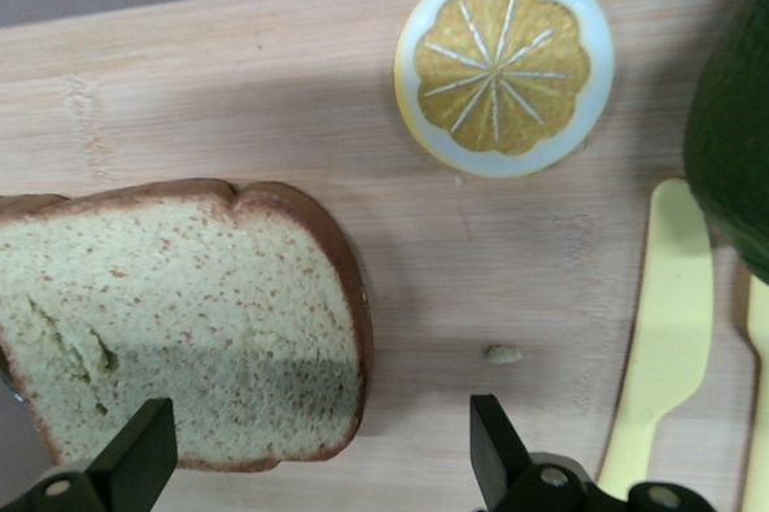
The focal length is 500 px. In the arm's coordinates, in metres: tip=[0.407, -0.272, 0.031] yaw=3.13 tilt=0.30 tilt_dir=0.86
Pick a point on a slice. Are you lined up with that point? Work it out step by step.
Slice: at (174, 311)
Where the gripper would land: (327, 393)
Gap right in the image ≈ -0.053 m
Gap up in the image ≈ 0.025 m
Image right, in the arm's axes = (cos(yaw), sin(yaw)) = (cos(3.13), sin(3.13)) = (-1.000, 0.012)
Image up, in the arm's axes = (-sin(yaw), cos(yaw)) = (-0.012, -1.000)
Move = gap right · image right + gap up · image up = -0.053 · (-1.000, 0.012) + 0.025 · (-0.012, -1.000) = (0.053, -0.026) m
New position = tip + move = (0.407, -0.272) + (0.053, -0.026) = (0.460, -0.298) m
Length of the move = √(0.053² + (-0.026)²) = 0.059 m
Lined up (within 0.02 m)? 0.059 ≥ 0.02, so no
